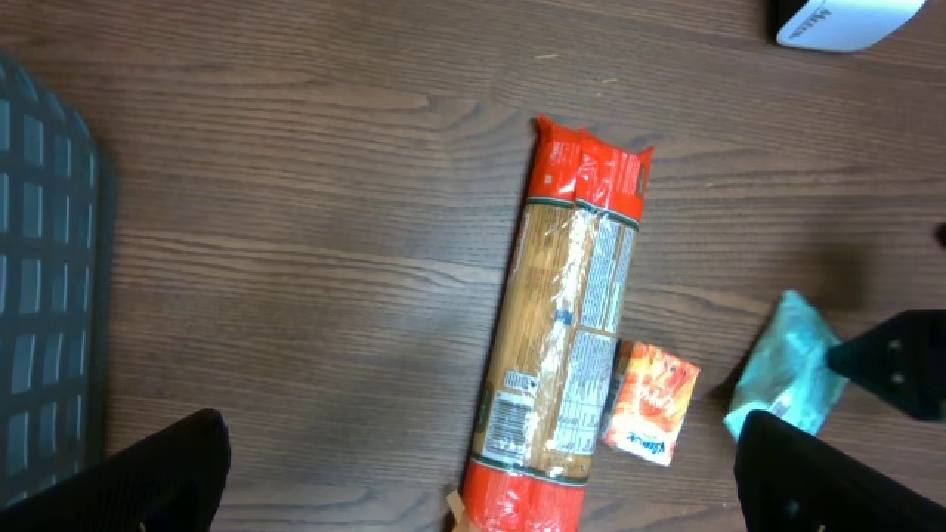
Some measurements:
Distance, please: fingertips to the grey grid. (Unit: centimetres) Number only.

29.1

Looking at this photo, what's the depth of the barcode at (507, 430)? (Unit: centimetres) Number only.

31.6

The barcode at (507, 430) left of the gripper? Yes or no?

no

